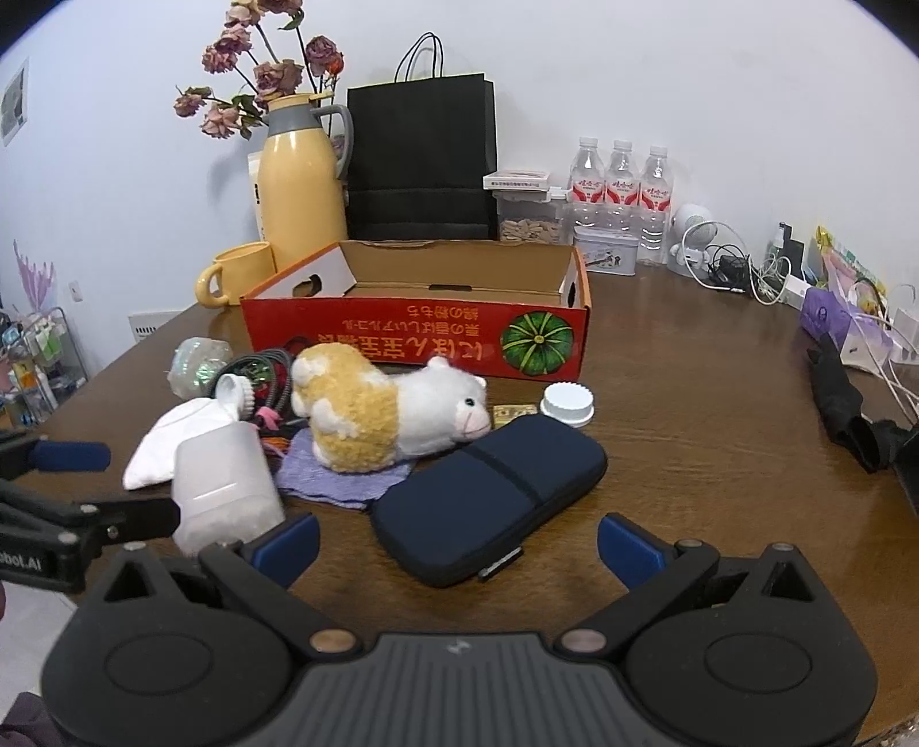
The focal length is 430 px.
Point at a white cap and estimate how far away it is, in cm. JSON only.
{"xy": [566, 400], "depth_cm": 31.3}
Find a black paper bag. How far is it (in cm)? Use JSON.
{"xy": [425, 146], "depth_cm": 60.8}
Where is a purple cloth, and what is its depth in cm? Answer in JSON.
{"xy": [301, 476], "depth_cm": 26.3}
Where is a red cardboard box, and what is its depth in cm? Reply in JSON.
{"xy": [505, 310], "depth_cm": 32.9}
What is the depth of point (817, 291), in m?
0.45
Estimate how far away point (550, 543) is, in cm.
22.8
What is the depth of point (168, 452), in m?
0.27
